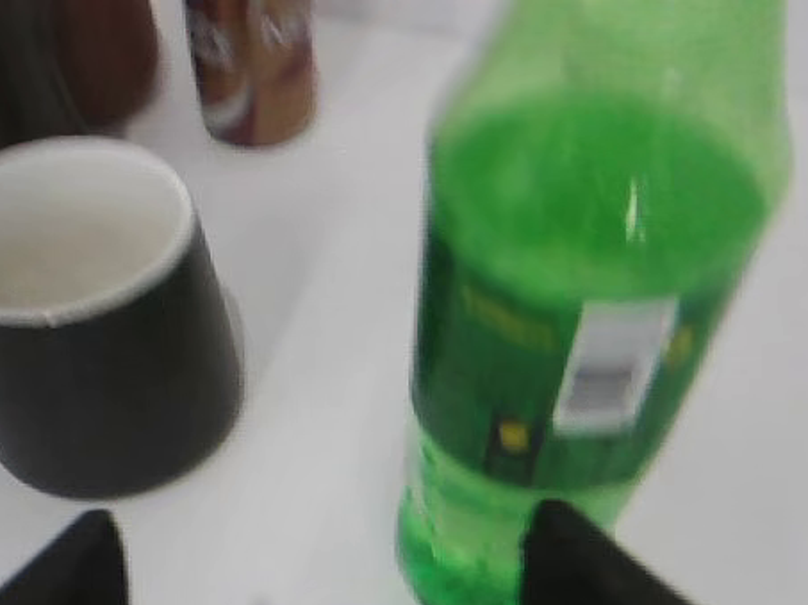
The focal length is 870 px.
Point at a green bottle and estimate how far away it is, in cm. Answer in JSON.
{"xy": [610, 156], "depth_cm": 13.4}
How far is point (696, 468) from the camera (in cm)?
26.4
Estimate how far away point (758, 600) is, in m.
0.240
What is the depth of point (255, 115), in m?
0.343
